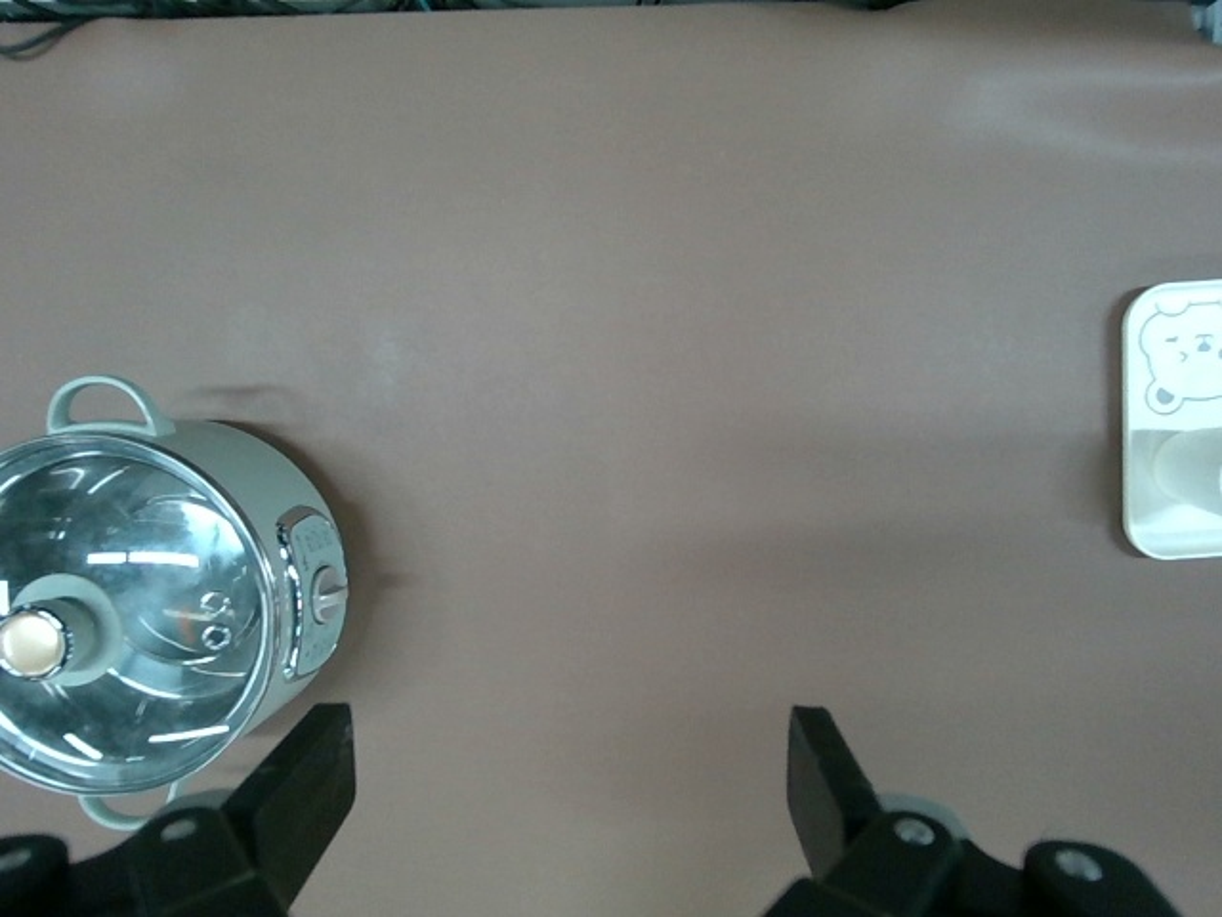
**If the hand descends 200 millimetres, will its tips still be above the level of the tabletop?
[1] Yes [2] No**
[1] Yes

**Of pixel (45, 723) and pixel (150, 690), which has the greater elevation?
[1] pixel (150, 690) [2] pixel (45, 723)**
[2] pixel (45, 723)

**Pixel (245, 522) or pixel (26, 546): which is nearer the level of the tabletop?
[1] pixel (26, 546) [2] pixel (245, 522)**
[1] pixel (26, 546)

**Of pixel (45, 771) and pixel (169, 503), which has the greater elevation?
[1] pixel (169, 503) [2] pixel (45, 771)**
[2] pixel (45, 771)

